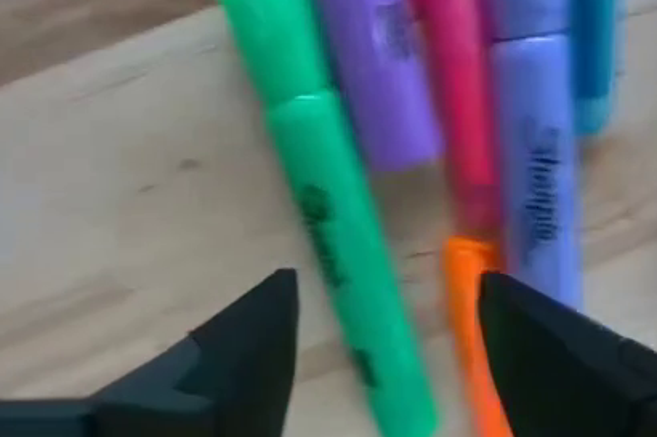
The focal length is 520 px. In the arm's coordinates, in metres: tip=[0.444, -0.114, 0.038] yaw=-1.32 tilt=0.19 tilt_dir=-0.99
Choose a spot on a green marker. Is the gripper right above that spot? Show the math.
Green marker: at (266, 2)
Going straight down, the gripper lands at: (384, 275)
Offset right in the picture ≈ -0.024 m
Offset up in the picture ≈ 0.060 m
Picture right, in the arm's axes = (cos(yaw), sin(yaw)) = (cos(-1.32), sin(-1.32)) = (0.248, -0.969)
Picture up, in the arm's axes = (-sin(yaw), cos(yaw)) = (0.969, 0.248)
Move = offset right × picture right + offset up × picture up = -0.024 × (0.248, -0.969) + 0.060 × (0.969, 0.248) = (0.052, 0.038) m
New position = tip + move = (0.444, -0.114) + (0.052, 0.038) = (0.496, -0.076) m
Length of the move = √(0.052² + 0.038²) = 0.064 m
Lined up (within 0.02 m)? 0.064 ≥ 0.02, so no
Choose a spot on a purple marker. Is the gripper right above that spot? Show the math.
Purple marker: at (390, 149)
Going straight down, the gripper lands at: (384, 275)
Offset right in the picture ≈ 0.001 m
Offset up in the picture ≈ 0.030 m
Picture right, in the arm's axes = (cos(yaw), sin(yaw)) = (cos(-1.32), sin(-1.32)) = (0.248, -0.969)
Picture up, in the arm's axes = (-sin(yaw), cos(yaw)) = (0.969, 0.248)
Move = offset right × picture right + offset up × picture up = 0.001 × (0.248, -0.969) + 0.030 × (0.969, 0.248) = (0.029, 0.006) m
New position = tip + move = (0.444, -0.114) + (0.029, 0.006) = (0.473, -0.108) m
Length of the move = √(0.029² + 0.006²) = 0.030 m
Lined up (within 0.02 m)? 0.030 ≥ 0.02, so no
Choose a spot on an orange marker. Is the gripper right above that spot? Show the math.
Orange marker: at (471, 256)
Going straight down, the gripper lands at: (384, 275)
Offset right in the picture ≈ 0.025 m
Offset up in the picture ≈ -0.001 m
Picture right, in the arm's axes = (cos(yaw), sin(yaw)) = (cos(-1.32), sin(-1.32)) = (0.248, -0.969)
Picture up, in the arm's axes = (-sin(yaw), cos(yaw)) = (0.969, 0.248)
Move = offset right × picture right + offset up × picture up = 0.025 × (0.248, -0.969) + (-0.001) × (0.969, 0.248) = (0.005, -0.024) m
New position = tip + move = (0.444, -0.114) + (0.005, -0.024) = (0.449, -0.138) m
Length of the move = √(0.005² + (-0.024)²) = 0.025 m
Lined up (within 0.02 m)? 0.025 ≥ 0.02, so no
